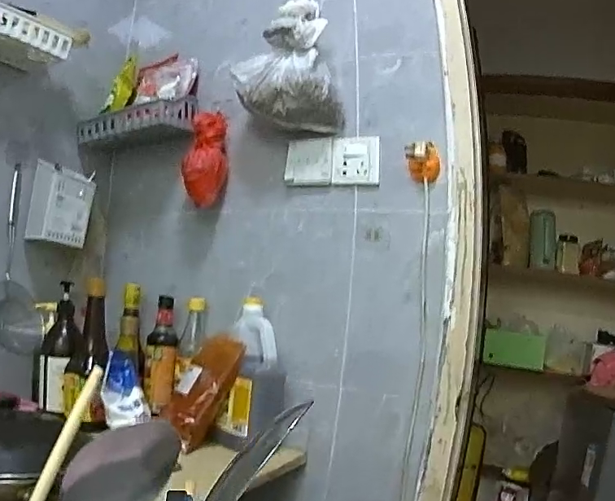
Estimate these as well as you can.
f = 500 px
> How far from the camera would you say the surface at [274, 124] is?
94.0 cm
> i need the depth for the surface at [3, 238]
82.8 cm
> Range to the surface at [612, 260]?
180.3 cm
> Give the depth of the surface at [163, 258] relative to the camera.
99.5 cm
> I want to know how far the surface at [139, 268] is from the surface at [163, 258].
6.6 cm
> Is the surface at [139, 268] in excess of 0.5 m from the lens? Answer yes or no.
yes
